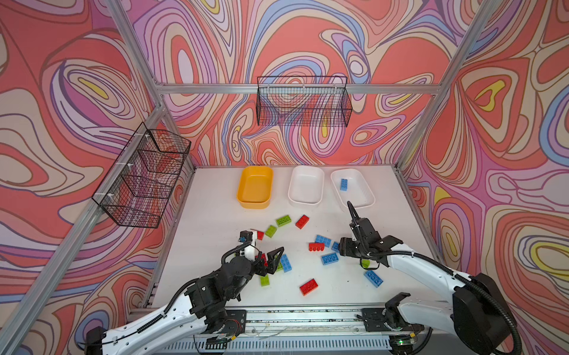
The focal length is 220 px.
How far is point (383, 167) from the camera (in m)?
1.275
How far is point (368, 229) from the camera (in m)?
0.688
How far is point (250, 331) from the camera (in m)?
0.727
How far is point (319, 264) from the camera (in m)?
0.883
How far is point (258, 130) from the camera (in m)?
1.119
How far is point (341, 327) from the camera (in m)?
0.737
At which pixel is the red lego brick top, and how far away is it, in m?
(300, 223), 0.991 m
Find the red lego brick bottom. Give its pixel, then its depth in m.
(306, 288), 0.808 m
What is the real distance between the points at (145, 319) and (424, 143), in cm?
126.8
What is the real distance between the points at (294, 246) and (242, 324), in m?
0.338
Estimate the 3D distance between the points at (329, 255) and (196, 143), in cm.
88.2
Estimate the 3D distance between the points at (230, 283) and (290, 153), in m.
0.830
